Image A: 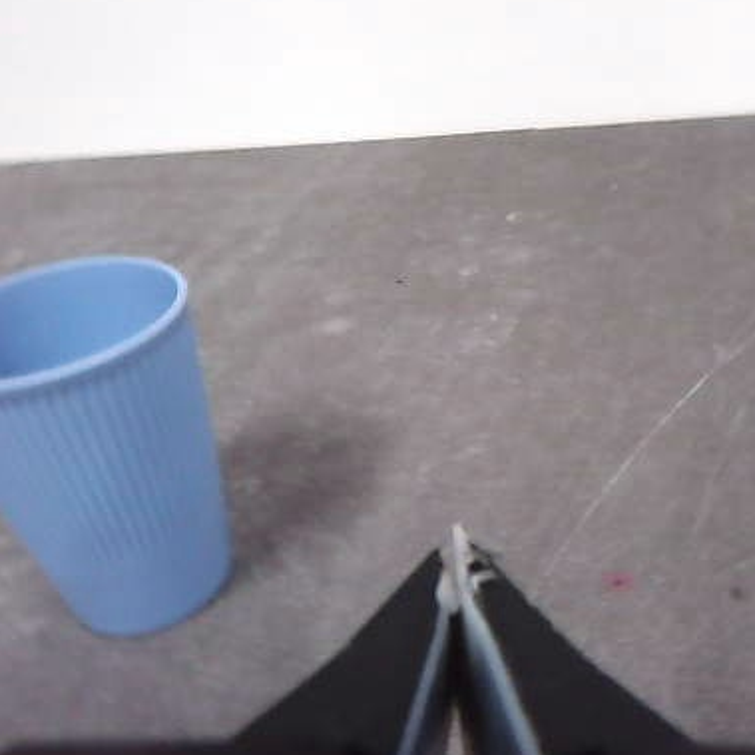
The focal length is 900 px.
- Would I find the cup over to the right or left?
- Left.
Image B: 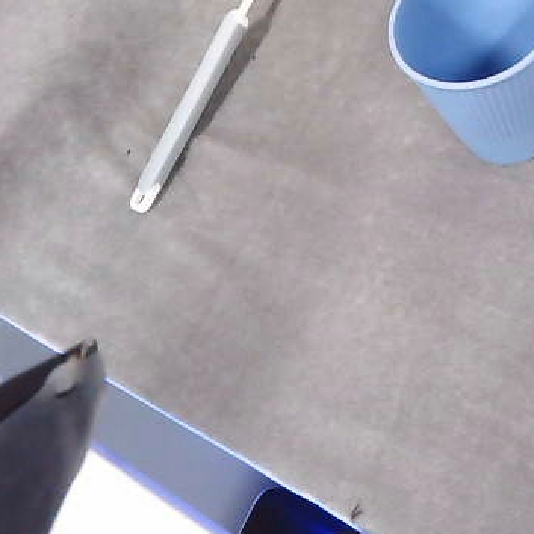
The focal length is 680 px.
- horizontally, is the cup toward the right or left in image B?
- Right.
